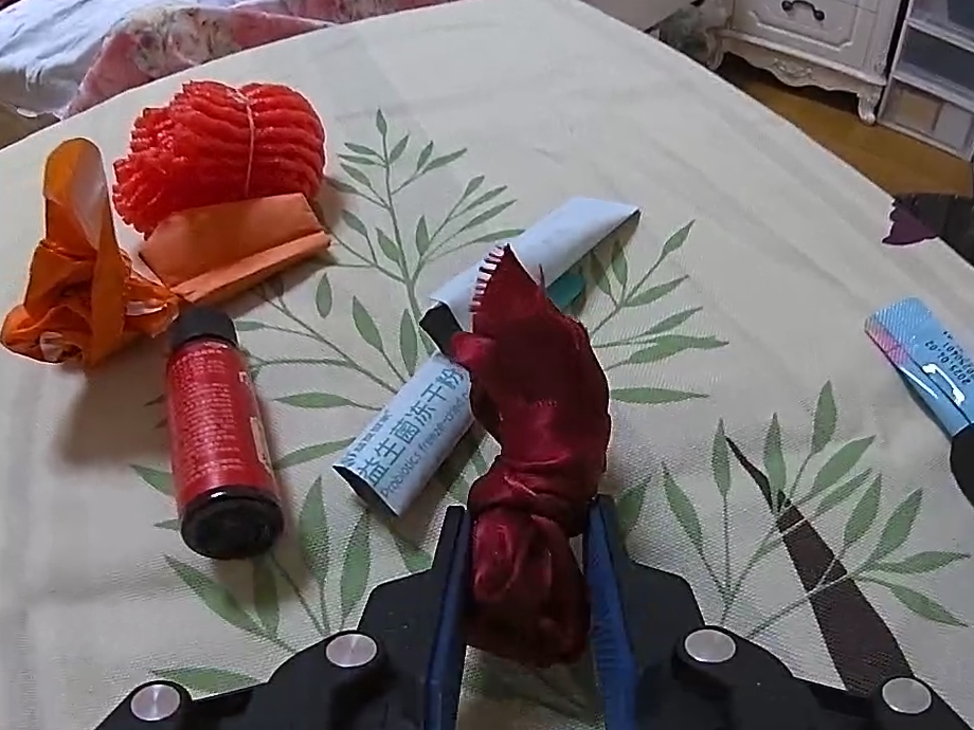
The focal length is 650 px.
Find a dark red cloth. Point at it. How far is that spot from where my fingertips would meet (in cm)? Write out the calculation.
Where the fingertips would meet: at (527, 535), depth ~ 13.1 cm
Dark red cloth: at (539, 386), depth ~ 11.9 cm
Forward = object depth - fingertip depth = 11.9 - 13.1 = -1.2 cm
Right of the fingertips ~ 0.2 cm
Down from the fingertips ~ -3.1 cm
Distance = sqrt(forward**2 + right**2 + down**2) = sqrt((-1.2)**2 + 0.2**2 + (-3.1)**2) = 3.3 cm
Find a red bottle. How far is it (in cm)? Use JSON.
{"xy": [221, 463], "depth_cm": 12.6}
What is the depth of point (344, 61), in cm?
31.8
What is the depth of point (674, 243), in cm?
20.6
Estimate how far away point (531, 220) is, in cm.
21.6
